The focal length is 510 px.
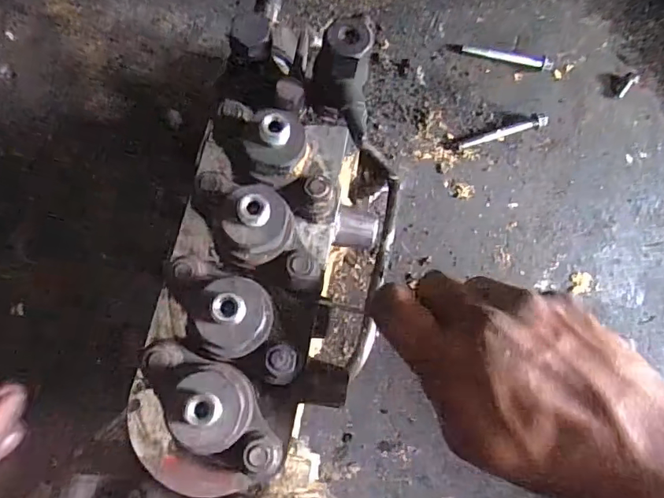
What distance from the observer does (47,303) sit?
485 mm

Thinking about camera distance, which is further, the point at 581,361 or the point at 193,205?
the point at 193,205

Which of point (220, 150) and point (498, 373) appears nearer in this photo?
point (498, 373)

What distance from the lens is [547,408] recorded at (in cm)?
19.4

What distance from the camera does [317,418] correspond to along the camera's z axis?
0.474 meters

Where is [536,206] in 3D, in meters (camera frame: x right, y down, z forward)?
(0.201, -0.042, 0.500)

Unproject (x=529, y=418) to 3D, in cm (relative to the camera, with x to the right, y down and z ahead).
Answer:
(7.6, 6.5, 19.6)

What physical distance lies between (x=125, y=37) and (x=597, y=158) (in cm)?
48.6

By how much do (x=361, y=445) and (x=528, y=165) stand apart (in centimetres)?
31.4

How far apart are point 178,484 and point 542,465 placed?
0.154 meters

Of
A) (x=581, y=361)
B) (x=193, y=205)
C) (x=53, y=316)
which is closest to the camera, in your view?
(x=581, y=361)

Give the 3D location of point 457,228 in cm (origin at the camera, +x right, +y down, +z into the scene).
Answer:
(12.3, -2.0, 49.9)

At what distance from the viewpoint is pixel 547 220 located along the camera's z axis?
0.497m

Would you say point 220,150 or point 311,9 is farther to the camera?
point 311,9

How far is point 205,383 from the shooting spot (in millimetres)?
213

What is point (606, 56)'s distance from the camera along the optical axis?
513 mm

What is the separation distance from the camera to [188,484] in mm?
232

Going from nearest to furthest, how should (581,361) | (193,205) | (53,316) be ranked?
(581,361), (193,205), (53,316)

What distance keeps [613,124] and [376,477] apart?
41.6 centimetres

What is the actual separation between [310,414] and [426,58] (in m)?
0.365

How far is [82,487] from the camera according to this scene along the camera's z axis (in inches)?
10.82

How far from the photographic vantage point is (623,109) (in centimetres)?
51.2
